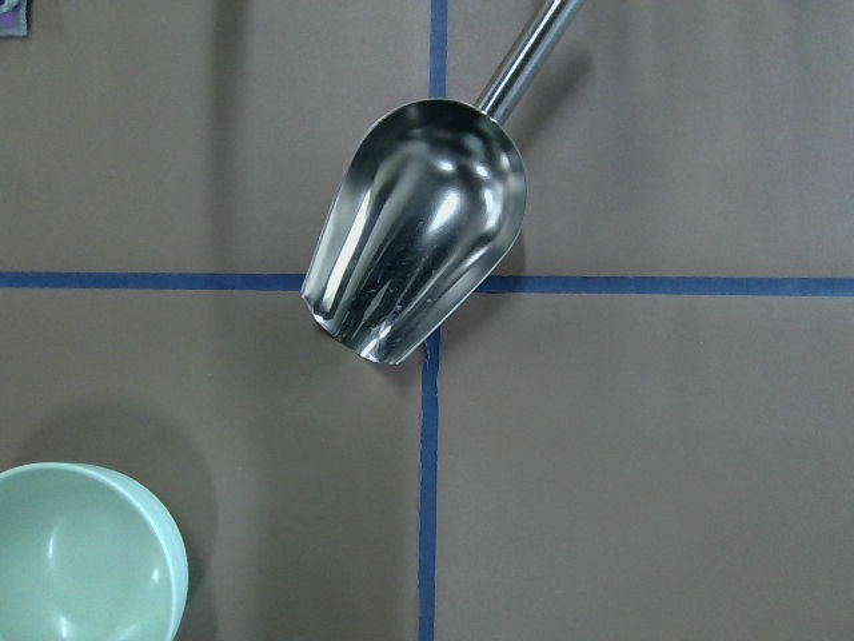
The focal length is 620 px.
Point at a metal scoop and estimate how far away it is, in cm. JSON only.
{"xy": [429, 207], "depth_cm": 34.4}
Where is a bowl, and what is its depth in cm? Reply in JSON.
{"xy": [94, 554], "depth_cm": 37.4}
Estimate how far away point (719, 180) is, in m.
0.351
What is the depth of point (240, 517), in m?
0.369
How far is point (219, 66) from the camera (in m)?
0.380
